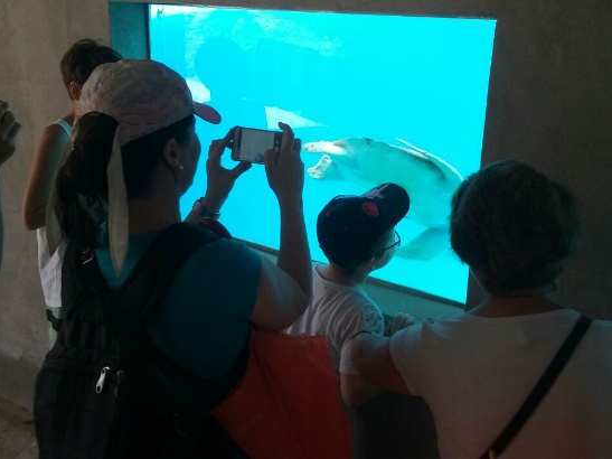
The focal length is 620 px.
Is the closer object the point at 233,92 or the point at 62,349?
the point at 62,349

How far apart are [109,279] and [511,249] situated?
0.82 meters

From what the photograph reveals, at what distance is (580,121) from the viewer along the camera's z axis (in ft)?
5.55

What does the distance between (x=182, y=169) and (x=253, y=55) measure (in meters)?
3.27

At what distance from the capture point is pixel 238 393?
1.30 meters

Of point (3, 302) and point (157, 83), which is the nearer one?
point (157, 83)

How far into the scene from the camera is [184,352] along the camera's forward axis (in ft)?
4.05

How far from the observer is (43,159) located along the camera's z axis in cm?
200

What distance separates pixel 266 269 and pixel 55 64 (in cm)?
235

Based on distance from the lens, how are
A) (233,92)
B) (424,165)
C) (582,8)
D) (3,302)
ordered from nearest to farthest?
(582,8) → (424,165) → (3,302) → (233,92)

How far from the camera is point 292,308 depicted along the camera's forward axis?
1326 millimetres

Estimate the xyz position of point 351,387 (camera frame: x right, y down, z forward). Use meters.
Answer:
(0.12, 0.42, 1.62)

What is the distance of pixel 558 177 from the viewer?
5.78ft

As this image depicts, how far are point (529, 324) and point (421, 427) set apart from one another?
1.13 metres

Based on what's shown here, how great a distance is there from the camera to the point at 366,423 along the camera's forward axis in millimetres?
2281

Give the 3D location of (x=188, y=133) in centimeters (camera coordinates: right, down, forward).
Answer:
(-26, -21, 134)

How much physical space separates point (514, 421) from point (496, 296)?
0.80 feet

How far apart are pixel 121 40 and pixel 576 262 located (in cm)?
225

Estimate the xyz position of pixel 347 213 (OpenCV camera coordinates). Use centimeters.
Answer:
(11, -4, 169)

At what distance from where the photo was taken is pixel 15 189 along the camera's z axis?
3.53 m

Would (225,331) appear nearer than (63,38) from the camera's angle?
Yes

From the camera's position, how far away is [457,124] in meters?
4.42

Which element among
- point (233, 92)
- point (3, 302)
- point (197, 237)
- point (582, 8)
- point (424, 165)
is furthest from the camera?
point (233, 92)
